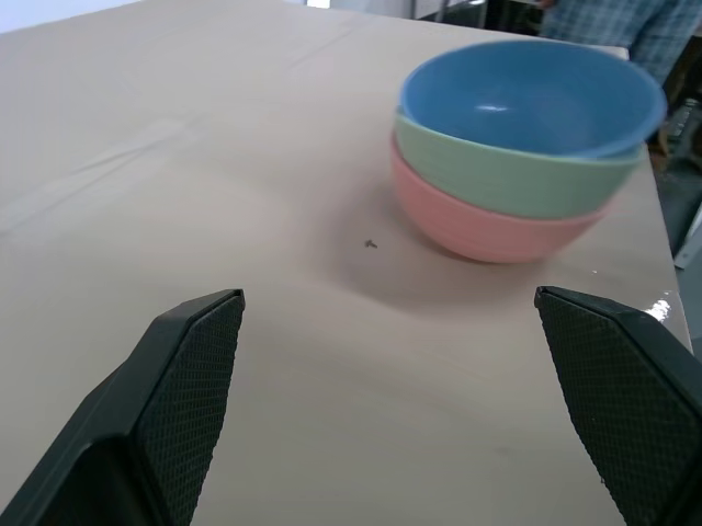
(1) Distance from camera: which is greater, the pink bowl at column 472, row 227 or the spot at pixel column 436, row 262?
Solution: The spot at pixel column 436, row 262, I'd say.
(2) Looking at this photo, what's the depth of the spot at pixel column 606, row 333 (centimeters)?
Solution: 7.6 centimeters, roughly.
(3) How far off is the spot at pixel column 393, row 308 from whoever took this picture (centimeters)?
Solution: Somewhere near 24.3 centimeters.
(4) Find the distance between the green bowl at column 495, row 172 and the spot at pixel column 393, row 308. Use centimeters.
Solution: Approximately 9.1 centimeters.
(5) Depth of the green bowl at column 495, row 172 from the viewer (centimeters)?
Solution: 19.8 centimeters or so.
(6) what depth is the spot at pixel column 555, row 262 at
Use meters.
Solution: It's roughly 0.275 meters from the lens.
